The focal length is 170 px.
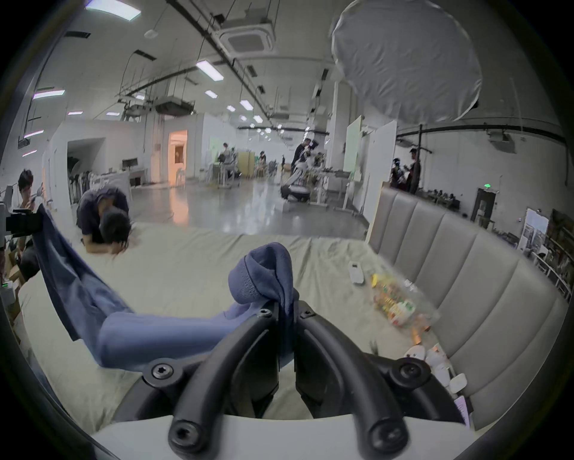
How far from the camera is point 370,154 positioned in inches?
113.66

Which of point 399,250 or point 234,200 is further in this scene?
point 234,200

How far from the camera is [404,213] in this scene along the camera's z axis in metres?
0.615

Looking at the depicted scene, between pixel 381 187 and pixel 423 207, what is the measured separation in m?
0.370

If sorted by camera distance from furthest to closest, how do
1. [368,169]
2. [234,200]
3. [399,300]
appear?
[234,200] > [368,169] > [399,300]

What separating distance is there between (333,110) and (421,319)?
6.201 m

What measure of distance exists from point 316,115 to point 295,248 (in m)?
6.825

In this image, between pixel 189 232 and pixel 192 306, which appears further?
pixel 189 232

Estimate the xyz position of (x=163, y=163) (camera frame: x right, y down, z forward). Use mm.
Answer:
(-5290, -2843, 5662)

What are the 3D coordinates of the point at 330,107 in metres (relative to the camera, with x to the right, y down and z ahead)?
(1.688, -4.765, 5.374)

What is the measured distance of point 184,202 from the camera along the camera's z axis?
3483mm

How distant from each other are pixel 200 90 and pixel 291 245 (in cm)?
761.9

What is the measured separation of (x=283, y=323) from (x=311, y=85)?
751.4cm

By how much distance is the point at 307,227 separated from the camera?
2.558 metres

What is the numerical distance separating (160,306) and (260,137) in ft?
23.174

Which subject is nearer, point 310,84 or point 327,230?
point 327,230

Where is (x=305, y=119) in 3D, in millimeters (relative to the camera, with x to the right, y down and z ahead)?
(772, -4555, 6000)

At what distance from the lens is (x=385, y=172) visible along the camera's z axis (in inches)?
86.99

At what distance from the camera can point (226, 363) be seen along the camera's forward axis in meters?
0.050

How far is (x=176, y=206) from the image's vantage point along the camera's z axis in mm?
3210

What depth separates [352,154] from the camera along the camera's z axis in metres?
3.488

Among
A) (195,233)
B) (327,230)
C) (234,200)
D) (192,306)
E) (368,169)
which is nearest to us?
(192,306)

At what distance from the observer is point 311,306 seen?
0.498 m
